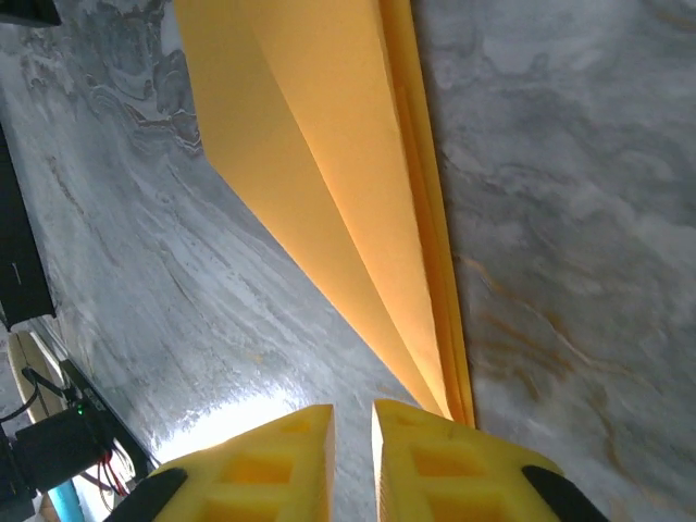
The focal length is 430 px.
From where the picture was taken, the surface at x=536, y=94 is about 7.7 cm away.
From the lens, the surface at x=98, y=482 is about 48.7 cm away.
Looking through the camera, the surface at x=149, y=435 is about 32.9 cm away.
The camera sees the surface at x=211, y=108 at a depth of 14.8 cm.
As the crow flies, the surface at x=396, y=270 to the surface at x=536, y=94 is 5.1 cm.
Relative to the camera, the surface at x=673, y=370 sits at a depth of 7.4 cm.
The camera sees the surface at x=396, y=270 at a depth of 10.8 cm.
